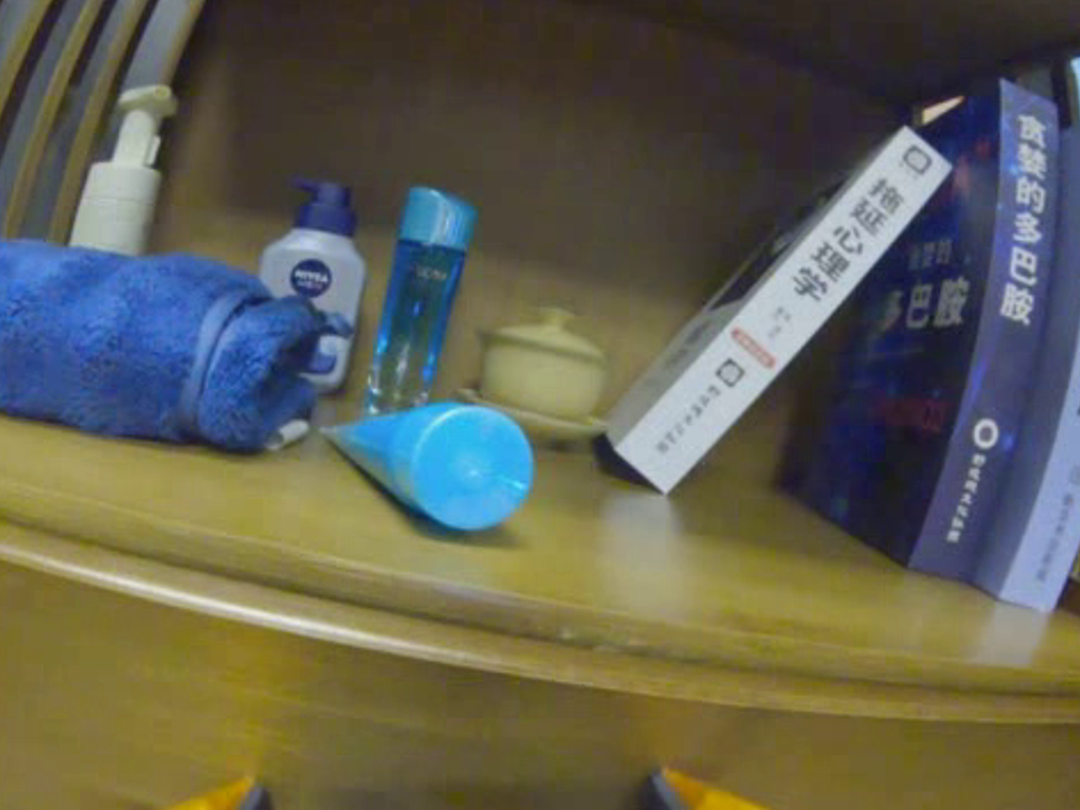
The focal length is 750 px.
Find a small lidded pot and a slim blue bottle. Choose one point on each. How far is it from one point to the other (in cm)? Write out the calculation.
Small lidded pot: at (543, 362), depth: about 36.4 cm
Slim blue bottle: at (419, 294), depth: about 38.1 cm
Difference across the image: about 7.8 cm
Depth difference = 38.1 - 36.4 = 1.7 cm
Straight-line distance = sqrt(difference across the image^2 + depth difference^2) = sqrt(7.8^2 + 1.7^2) = 8.0 cm
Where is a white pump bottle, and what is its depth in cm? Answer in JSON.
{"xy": [122, 179], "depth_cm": 34.2}
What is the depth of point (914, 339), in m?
0.308
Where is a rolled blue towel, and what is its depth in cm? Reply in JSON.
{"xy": [69, 332], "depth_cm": 18.7}
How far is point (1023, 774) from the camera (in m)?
0.156
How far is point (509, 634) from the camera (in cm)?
14.8
